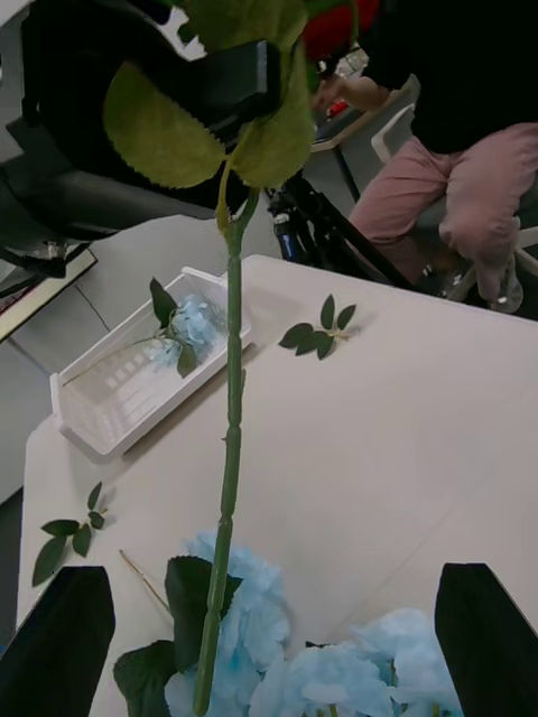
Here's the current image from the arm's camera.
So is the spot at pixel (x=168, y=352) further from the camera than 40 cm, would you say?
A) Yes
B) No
A

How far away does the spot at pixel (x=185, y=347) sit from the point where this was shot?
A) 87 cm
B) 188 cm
A

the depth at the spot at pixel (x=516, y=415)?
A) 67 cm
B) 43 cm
B

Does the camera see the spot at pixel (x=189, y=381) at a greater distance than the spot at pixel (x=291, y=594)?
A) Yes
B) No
A

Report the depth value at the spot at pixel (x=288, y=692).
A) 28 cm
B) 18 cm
A

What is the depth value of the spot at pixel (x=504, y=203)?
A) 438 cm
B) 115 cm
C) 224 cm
B

